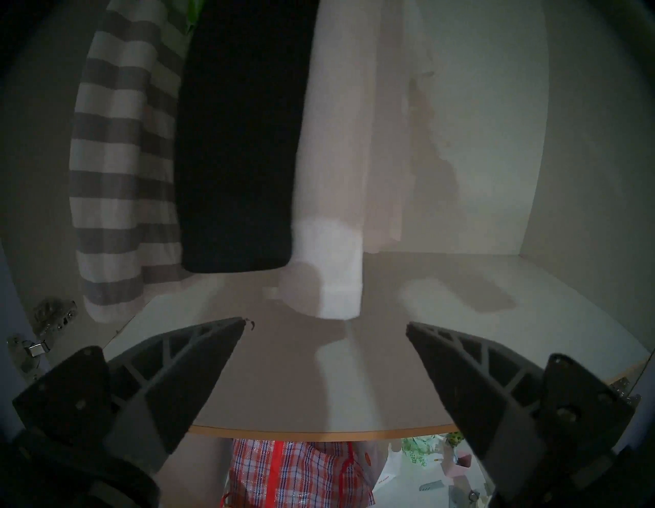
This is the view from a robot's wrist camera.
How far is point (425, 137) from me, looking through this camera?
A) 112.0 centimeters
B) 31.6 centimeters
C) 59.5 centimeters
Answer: C) 59.5 centimeters
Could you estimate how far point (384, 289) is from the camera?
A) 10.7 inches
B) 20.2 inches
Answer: B) 20.2 inches
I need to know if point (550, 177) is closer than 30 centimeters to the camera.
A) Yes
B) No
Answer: B) No
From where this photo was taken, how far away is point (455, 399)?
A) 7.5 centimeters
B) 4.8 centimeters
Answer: A) 7.5 centimeters
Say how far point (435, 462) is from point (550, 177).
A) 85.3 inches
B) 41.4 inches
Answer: B) 41.4 inches
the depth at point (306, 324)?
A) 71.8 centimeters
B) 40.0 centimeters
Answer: B) 40.0 centimeters
